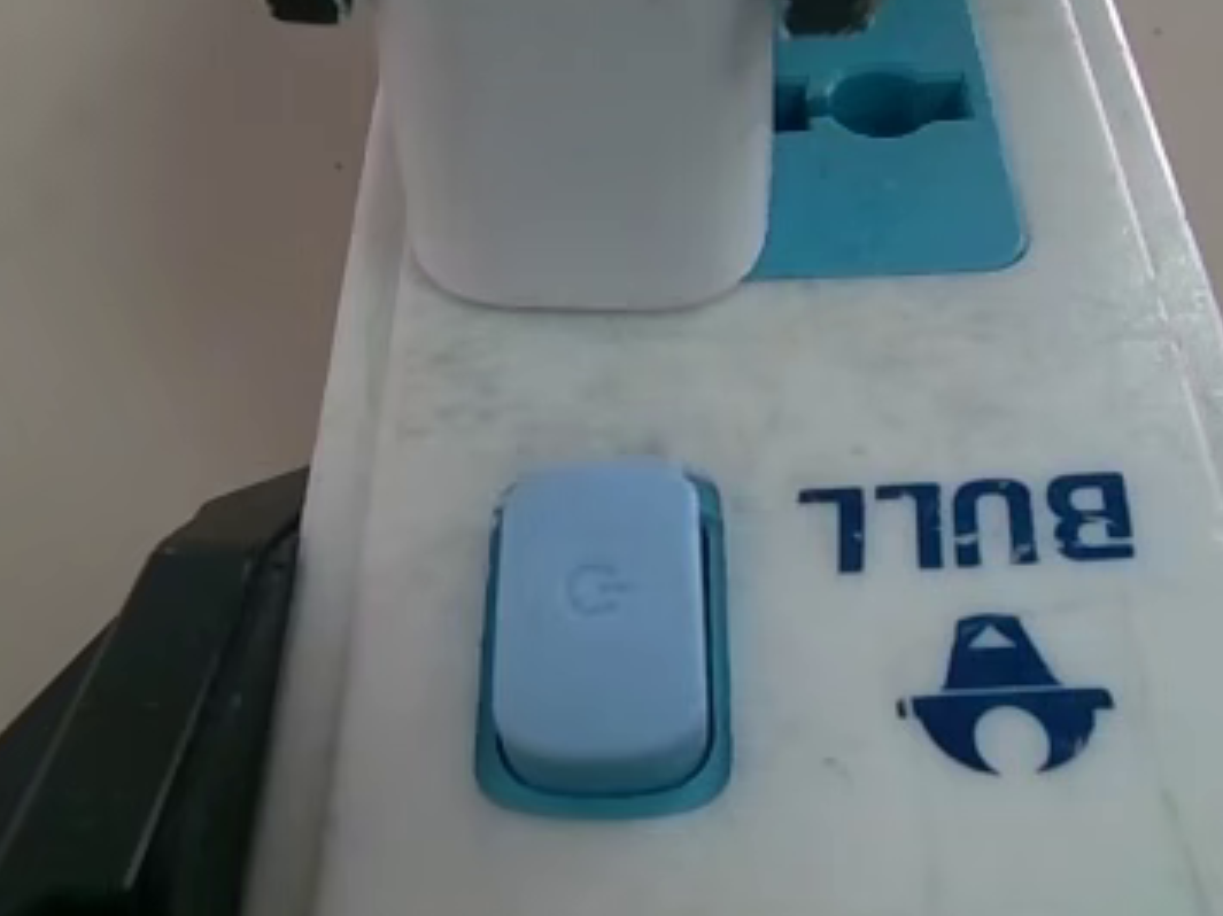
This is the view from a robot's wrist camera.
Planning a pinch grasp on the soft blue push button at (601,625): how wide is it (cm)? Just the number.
1.3

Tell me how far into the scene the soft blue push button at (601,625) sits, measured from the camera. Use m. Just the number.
0.073

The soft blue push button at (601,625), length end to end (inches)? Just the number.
0.8

